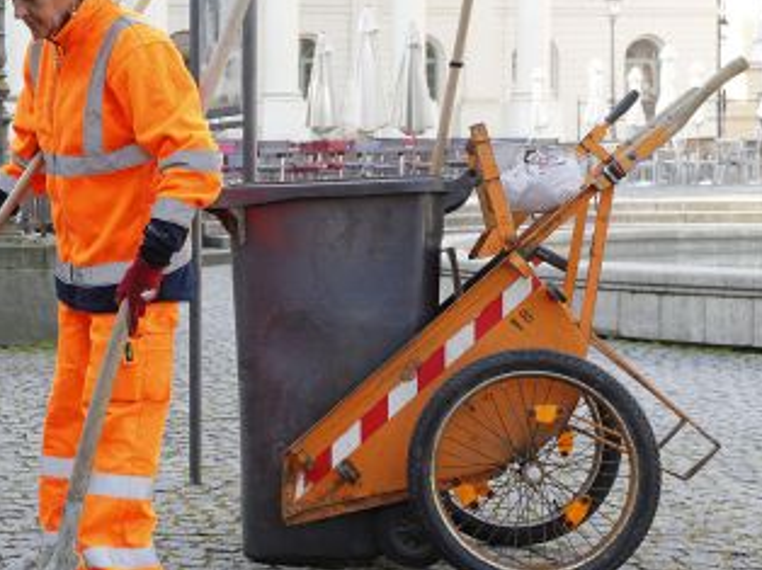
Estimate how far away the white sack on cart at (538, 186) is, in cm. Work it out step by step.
Opposite edges: (500, 177), (586, 177)
Real span ≈ 25.0 cm
Span in pixels = 586 − 500 = 86 px
Focal length ≈ 1950 px
Depth = focal length × real span / span in pixels = 1950 × 25.0 / 86 = 566.9 cm
